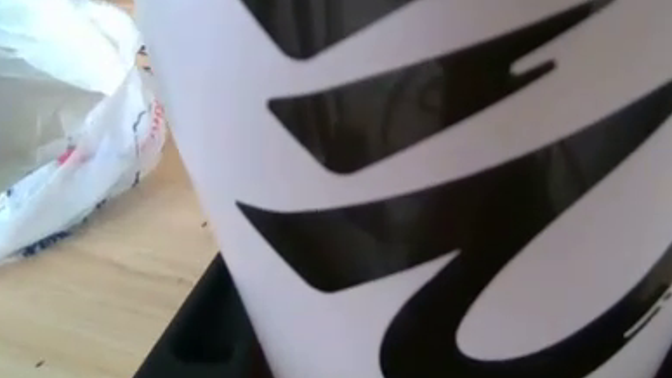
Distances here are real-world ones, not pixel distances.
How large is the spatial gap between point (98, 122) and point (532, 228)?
1.354 feet

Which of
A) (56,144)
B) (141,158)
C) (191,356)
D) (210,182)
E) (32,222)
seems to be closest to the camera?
(210,182)

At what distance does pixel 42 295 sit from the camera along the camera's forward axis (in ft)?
1.176

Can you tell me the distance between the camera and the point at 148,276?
1.189 ft

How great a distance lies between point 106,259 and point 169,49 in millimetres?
358

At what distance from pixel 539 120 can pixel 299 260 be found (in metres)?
0.029

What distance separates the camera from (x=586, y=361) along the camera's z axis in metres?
0.064

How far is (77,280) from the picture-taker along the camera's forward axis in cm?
36.9

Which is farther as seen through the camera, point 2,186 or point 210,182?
point 2,186

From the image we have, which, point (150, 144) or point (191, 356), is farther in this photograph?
point (150, 144)

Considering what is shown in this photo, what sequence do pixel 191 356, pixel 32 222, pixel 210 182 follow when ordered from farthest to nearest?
pixel 32 222, pixel 191 356, pixel 210 182

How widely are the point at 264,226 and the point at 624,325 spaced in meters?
0.042

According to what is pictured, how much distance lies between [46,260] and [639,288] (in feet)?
1.318

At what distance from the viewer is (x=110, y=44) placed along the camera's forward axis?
47.7 cm

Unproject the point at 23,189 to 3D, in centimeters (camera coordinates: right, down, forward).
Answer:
(-19.3, 0.1, 37.9)

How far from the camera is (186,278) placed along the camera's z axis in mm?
355

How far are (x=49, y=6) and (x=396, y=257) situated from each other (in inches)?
20.99

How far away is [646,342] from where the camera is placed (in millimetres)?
66

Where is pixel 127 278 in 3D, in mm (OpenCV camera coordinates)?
(-126, 55, 363)

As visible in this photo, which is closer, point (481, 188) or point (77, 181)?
point (481, 188)

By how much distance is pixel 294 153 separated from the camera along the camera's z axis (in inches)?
2.15

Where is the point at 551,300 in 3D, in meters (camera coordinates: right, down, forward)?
(0.023, 0.012, 0.058)

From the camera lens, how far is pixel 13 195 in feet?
1.234
